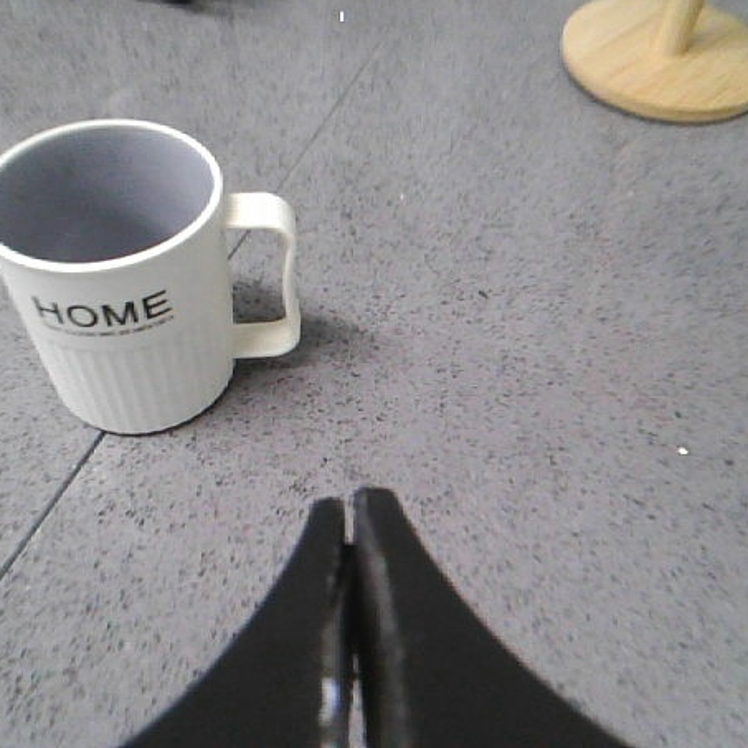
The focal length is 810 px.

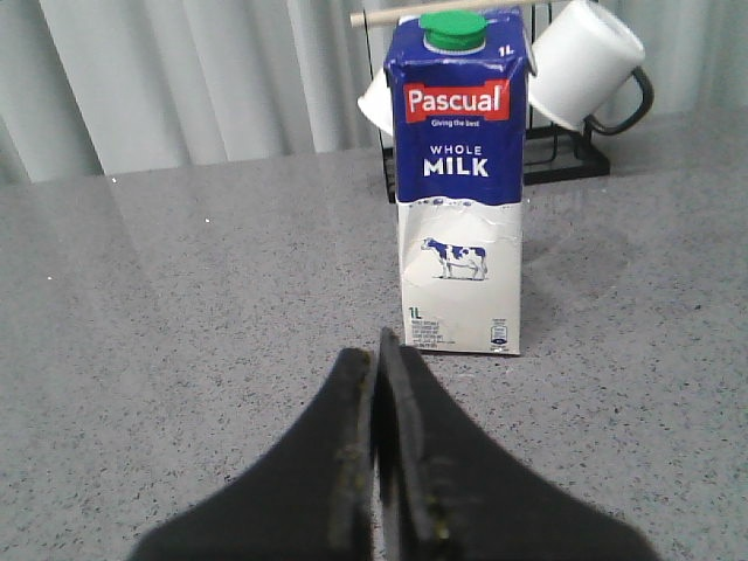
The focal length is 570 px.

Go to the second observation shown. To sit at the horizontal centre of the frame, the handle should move left.
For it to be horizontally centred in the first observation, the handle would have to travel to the right.
